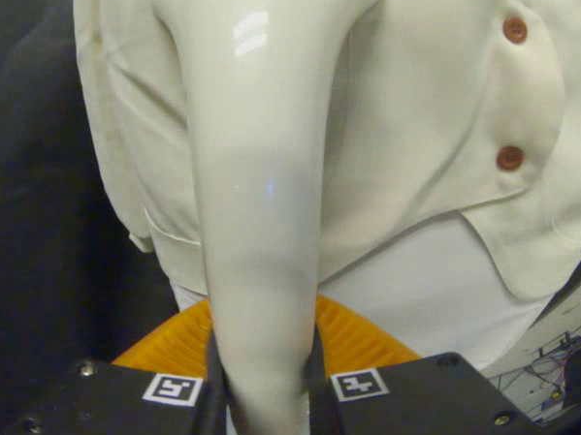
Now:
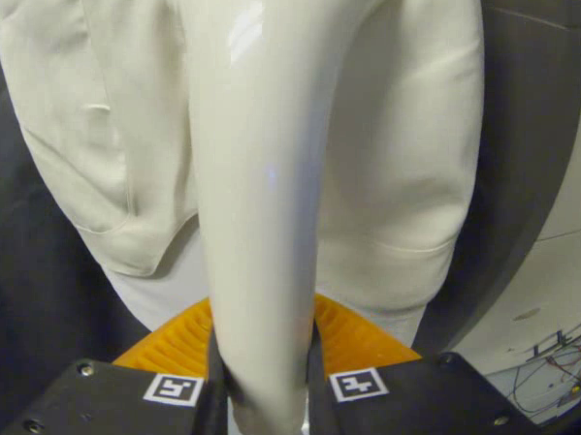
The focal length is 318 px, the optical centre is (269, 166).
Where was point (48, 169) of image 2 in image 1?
[146, 141]
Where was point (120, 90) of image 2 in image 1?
[383, 49]
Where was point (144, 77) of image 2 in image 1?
[433, 45]
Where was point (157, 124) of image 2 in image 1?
[427, 104]
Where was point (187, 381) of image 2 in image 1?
on the gripper
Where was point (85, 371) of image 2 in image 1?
on the gripper
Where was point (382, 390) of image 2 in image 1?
on the gripper
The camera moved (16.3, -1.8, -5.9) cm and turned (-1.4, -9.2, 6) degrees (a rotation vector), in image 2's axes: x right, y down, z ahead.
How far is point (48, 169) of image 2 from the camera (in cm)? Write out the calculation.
In image 1: (146, 141)
Lens distortion: too large to triangulate
Depth by eye ≈ 24.7 cm
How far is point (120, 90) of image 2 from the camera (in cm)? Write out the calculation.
In image 1: (383, 49)
Lens distortion: too large to triangulate
Depth by eye ≈ 18.2 cm
